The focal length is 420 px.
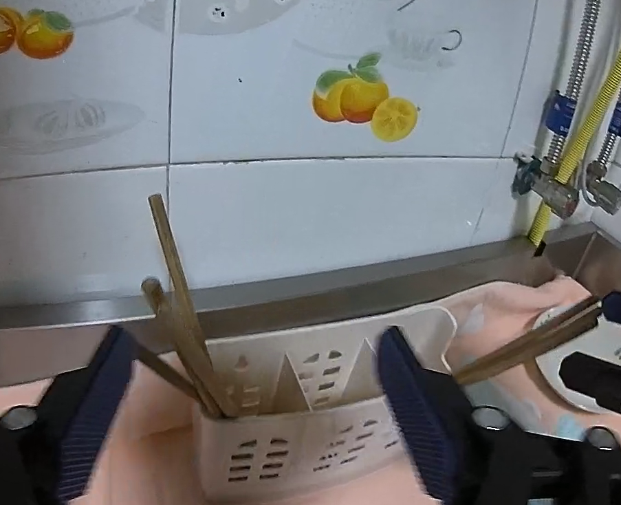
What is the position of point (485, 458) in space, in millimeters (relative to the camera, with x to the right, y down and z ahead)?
(37, 42, 74)

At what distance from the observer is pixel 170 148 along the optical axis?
258 millimetres

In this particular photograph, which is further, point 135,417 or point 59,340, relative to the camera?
point 135,417

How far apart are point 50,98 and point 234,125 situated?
0.399 ft

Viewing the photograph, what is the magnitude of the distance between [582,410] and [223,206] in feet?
1.555

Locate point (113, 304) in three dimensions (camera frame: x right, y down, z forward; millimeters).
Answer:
(-149, 42, 297)

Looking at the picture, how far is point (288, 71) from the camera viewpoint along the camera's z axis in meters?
0.263

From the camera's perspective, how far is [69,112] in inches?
8.45

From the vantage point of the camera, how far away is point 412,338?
32.6 cm

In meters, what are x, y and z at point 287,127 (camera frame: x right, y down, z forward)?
(-0.015, -0.087, 0.287)

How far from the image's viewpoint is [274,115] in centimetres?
27.7

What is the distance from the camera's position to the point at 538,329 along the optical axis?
0.804ft

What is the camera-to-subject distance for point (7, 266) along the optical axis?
249 mm

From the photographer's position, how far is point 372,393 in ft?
1.172

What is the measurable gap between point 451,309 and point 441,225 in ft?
0.324

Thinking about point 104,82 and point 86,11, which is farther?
point 104,82

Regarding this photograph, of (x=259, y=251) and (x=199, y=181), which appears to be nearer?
(x=199, y=181)

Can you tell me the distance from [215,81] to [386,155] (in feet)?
0.510

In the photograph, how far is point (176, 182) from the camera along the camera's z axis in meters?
0.275

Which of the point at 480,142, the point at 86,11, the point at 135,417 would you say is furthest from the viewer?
the point at 480,142

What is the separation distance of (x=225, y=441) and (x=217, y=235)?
6.02 inches

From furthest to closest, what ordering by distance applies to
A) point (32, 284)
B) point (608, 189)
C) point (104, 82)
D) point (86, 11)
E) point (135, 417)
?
1. point (608, 189)
2. point (135, 417)
3. point (32, 284)
4. point (104, 82)
5. point (86, 11)

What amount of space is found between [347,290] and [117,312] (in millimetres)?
195
